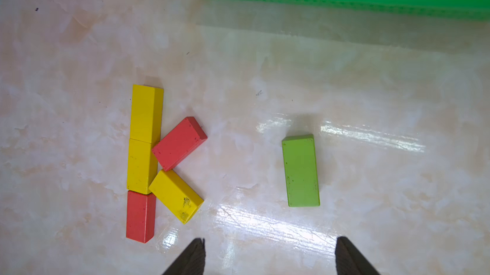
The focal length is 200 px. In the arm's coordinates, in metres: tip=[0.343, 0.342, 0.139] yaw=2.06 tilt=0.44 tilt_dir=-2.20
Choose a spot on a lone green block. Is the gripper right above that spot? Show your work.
Lone green block: at (301, 171)
Going straight down, the gripper lands at: (288, 187)
Gap right in the picture ≈ 0.012 m
Gap up in the picture ≈ 0.015 m
Picture right, in the arm's axes = (cos(yaw), sin(yaw)) = (cos(2.06), sin(2.06)) = (-0.470, 0.883)
Picture up, in the arm's axes = (-sin(yaw), cos(yaw)) = (-0.883, -0.470)
Move = gap right * picture right + gap up * picture up = 0.012 * (-0.470, 0.883) + 0.015 * (-0.883, -0.470) = (-0.019, 0.004) m
Goal = tip + move = (0.343, 0.342) + (-0.019, 0.004) = (0.324, 0.346) m
Distance to move = sqrt((-0.019)^2 + 0.004^2) = 0.019 m
Lined up (within 0.02 m)? 0.019 < 0.02, so yes
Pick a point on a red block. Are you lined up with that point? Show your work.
Red block: at (140, 216)
Going straight down, the gripper lands at: (288, 187)
Gap right in the picture ≈ -0.187 m
Gap up in the picture ≈ -0.052 m
Picture right, in the arm's axes = (cos(yaw), sin(yaw)) = (cos(2.06), sin(2.06)) = (-0.470, 0.883)
Picture up, in the arm's axes = (-sin(yaw), cos(yaw)) = (-0.883, -0.470)
Move = gap right * picture right + gap up * picture up = -0.187 * (-0.470, 0.883) + (-0.052) * (-0.883, -0.470) = (0.134, -0.141) m
Goal = tip + move = (0.343, 0.342) + (0.134, -0.141) = (0.477, 0.201) m
Distance to move = sqrt(0.134^2 + (-0.141)^2) = 0.195 m
Lined up (within 0.02 m)? 0.195 >= 0.02, so no
